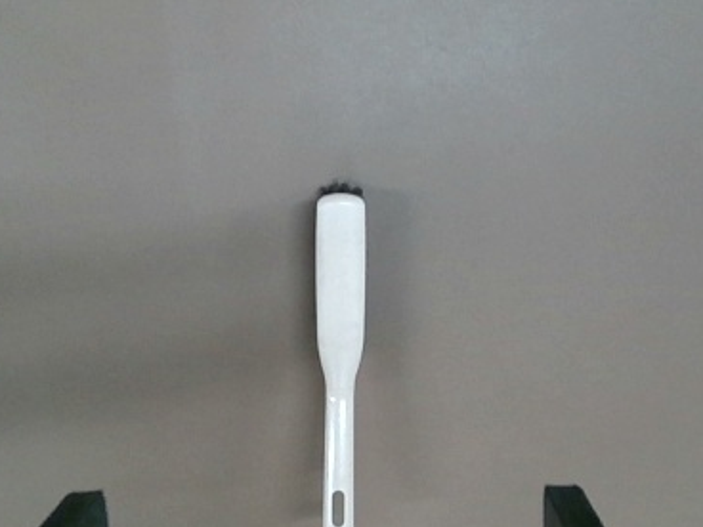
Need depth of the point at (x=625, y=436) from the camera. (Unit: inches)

26.6 in

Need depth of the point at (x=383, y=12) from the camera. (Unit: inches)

23.2 in

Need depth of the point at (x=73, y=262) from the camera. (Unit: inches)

24.6 in

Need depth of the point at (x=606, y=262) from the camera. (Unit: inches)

25.2 in

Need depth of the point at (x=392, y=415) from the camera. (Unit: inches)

26.1 in

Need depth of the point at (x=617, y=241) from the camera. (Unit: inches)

25.0 in

